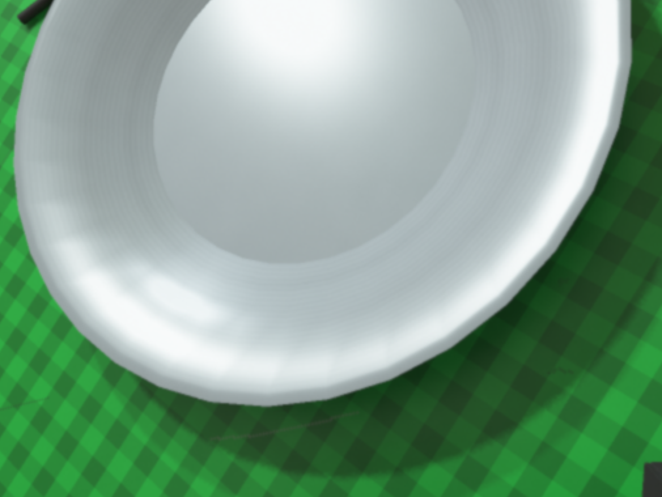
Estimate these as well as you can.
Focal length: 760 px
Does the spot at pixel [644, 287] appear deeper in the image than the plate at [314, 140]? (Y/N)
N

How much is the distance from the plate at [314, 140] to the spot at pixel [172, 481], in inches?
They're about 3.8 in apart.

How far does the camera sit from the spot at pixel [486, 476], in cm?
About 17.0 cm from the camera.

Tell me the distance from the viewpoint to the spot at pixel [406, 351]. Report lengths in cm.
Looks like 16.3 cm.

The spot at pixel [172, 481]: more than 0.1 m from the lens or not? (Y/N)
Y

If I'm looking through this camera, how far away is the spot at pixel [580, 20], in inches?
It's about 6.7 in away.

